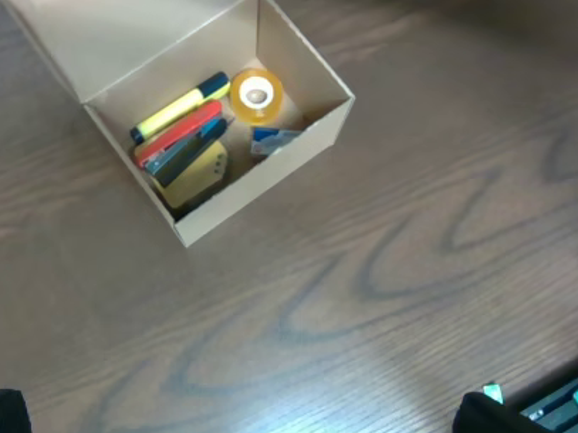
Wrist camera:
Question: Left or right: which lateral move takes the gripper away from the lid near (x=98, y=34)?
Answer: right

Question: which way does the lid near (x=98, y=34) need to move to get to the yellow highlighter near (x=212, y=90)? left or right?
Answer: right

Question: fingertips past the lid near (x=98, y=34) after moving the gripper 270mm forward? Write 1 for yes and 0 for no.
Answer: 0

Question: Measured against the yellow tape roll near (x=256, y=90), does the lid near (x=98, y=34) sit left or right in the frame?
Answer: left

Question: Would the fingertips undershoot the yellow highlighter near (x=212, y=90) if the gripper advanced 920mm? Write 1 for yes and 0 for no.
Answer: 0

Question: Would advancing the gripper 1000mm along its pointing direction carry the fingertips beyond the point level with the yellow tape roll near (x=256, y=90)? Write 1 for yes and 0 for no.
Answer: 1

